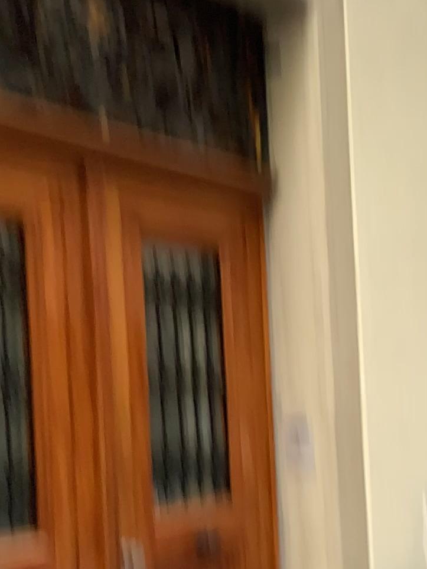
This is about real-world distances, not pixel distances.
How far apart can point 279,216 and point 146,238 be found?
1.81ft

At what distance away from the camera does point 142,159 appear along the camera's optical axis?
9.72 ft

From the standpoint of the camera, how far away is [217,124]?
330 cm

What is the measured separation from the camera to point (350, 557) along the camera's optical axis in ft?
10.7

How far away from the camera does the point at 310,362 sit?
3.28m

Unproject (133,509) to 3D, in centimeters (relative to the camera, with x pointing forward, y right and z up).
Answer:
(279, -24, -67)

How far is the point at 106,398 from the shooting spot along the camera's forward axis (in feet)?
9.12

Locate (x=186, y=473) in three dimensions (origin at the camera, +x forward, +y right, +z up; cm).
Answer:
(311, -9, -63)

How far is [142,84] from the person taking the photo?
9.81 feet

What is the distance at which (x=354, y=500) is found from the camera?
10.8 feet

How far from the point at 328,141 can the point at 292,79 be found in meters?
0.24

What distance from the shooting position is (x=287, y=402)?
328 centimetres

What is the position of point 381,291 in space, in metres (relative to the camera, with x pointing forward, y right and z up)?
(3.50, 0.62, -0.03)

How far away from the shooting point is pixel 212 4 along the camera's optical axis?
3467mm
